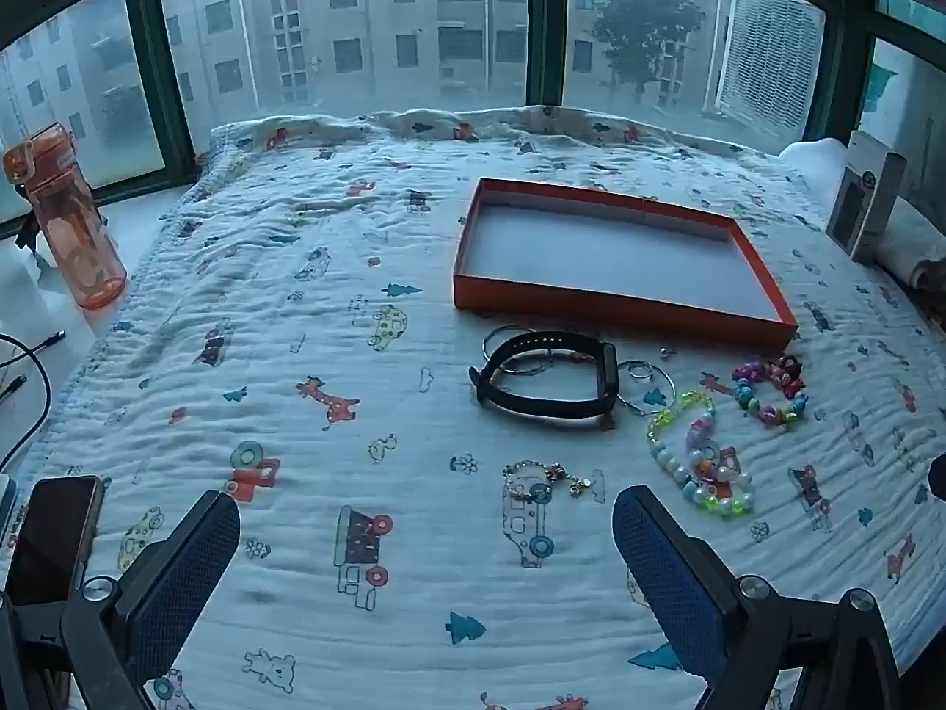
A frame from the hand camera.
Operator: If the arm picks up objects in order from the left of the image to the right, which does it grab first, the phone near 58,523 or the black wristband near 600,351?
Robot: the phone
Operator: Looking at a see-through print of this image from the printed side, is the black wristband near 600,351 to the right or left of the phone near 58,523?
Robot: right
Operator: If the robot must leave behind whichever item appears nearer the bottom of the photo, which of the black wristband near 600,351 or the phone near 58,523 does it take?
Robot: the black wristband
